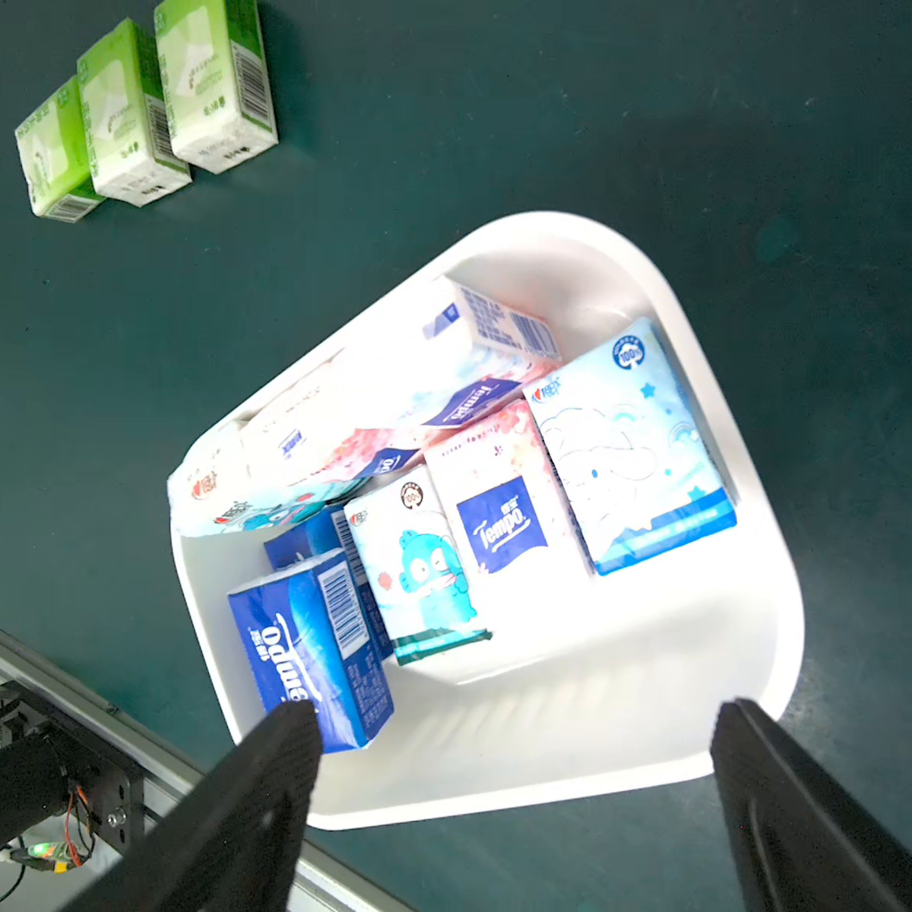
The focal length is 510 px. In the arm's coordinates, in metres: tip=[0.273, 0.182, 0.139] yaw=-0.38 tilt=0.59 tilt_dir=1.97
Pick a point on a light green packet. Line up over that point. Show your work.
Light green packet: pixel (50, 134)
Where the gripper would land: (643, 565)
Offset right in the image ≈ -0.358 m
Offset up in the image ≈ 0.219 m
Image right, in the arm's axes = (cos(yaw), sin(yaw)) = (cos(-0.38), sin(-0.38)) = (0.929, -0.371)
Image up, in the arm's axes = (-sin(yaw), cos(yaw)) = (0.371, 0.929)
Move = offset right · image right + offset up · image up = -0.358 · (0.929, -0.371) + 0.219 · (0.371, 0.929) = (-0.251, 0.336) m
New position = tip + move = (0.273, 0.182) + (-0.251, 0.336) = (0.022, 0.518) m
Distance to move = √((-0.251)² + 0.336²) = 0.419 m
Already lined up (within 0.02 m)? 0.419 ≥ 0.02, so no
